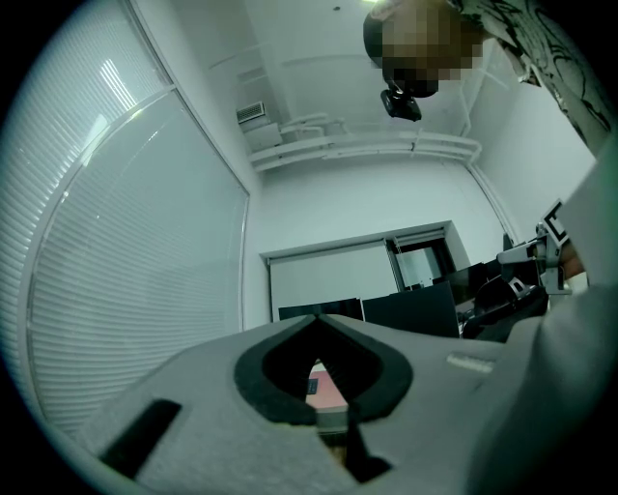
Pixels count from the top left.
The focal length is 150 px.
What is the depth value of the spot at pixel (425, 176)? A rough figure will do.
=> The spot at pixel (425, 176) sits about 1.5 meters away.
Depth to the spot at pixel (406, 259), please. A rough figure will do.
=> It's 1.6 meters away.
Please report the distance between the lens and the spot at pixel (278, 259). A rough figure will do.
=> The spot at pixel (278, 259) sits about 1.5 meters away.
